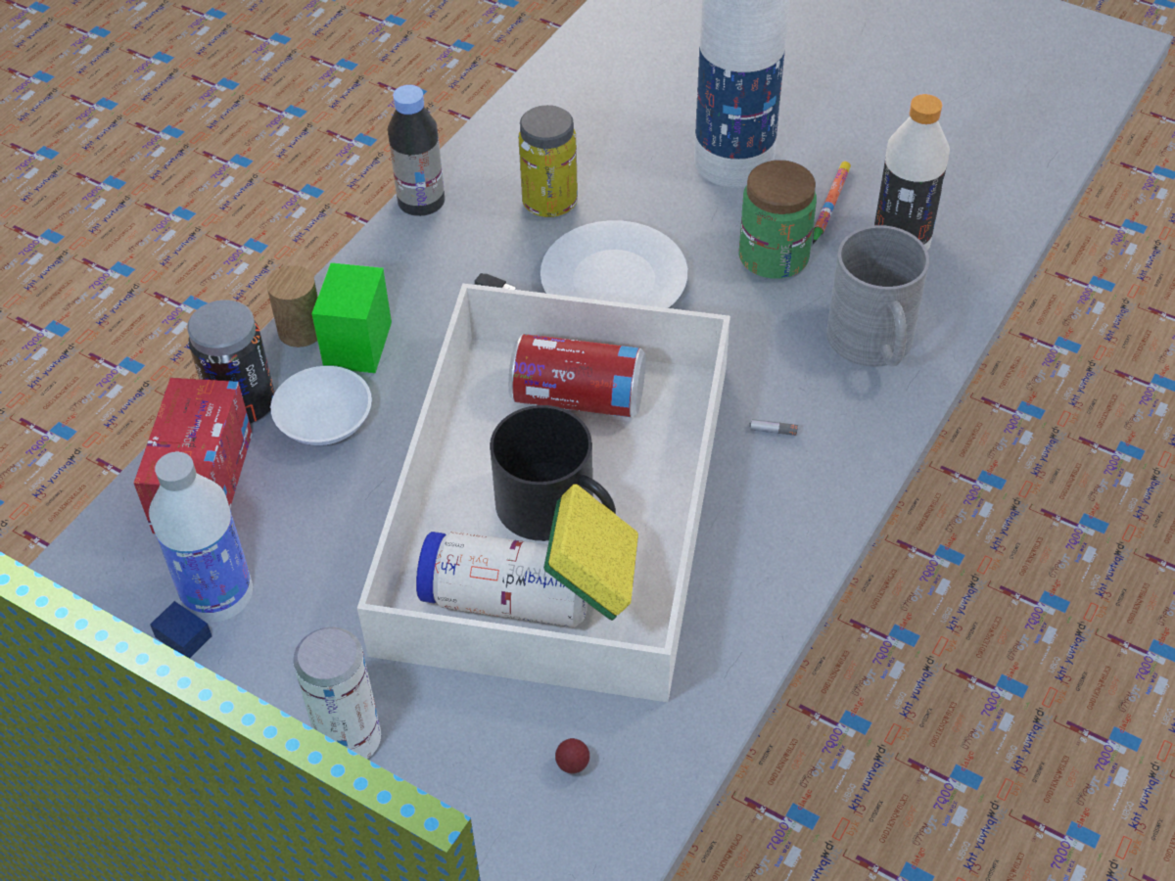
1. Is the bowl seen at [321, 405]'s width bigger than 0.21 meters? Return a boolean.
false
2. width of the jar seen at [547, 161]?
0.06 meters
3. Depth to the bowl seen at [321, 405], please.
1.57 meters
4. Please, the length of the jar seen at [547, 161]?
0.12 meters
